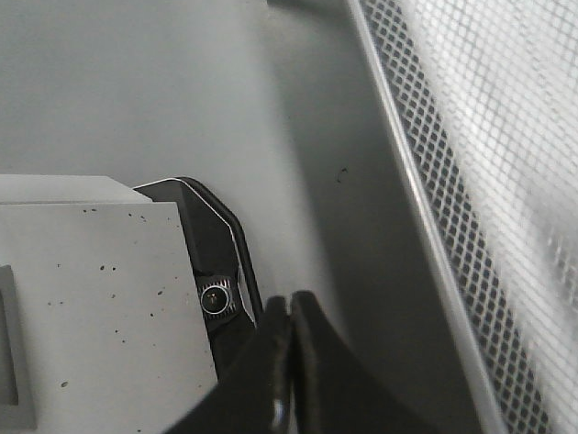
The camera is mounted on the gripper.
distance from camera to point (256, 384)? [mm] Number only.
74
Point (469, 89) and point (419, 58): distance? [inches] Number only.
1.3
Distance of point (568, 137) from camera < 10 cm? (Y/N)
N
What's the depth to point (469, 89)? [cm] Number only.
25.0
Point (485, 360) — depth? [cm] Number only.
23.2
